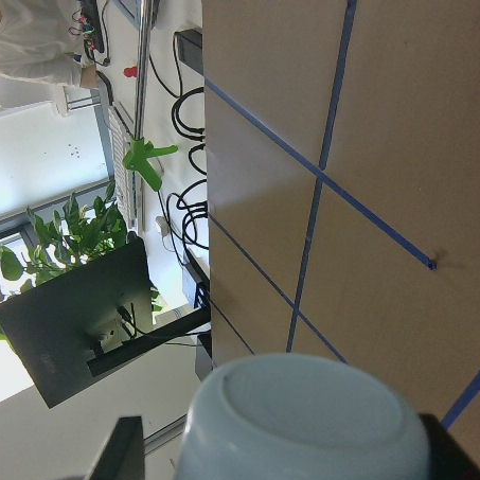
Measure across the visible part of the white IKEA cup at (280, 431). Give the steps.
True span ~ 5.5 cm
Opposite edges: (185, 431), (424, 431)
Span in pixels = 424 - 185 = 239 px
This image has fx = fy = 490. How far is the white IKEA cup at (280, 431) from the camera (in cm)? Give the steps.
Depth = focal length * true span / span in pixels = 490 * 5.5 / 239 = 11.3 cm
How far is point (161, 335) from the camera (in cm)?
118.1
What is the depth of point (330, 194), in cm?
52.6
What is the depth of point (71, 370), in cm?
117.1
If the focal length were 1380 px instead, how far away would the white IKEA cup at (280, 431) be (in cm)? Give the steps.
Depth = focal length * true span / span in pixels = 1380 * 5.5 / 239 = 31.8 cm
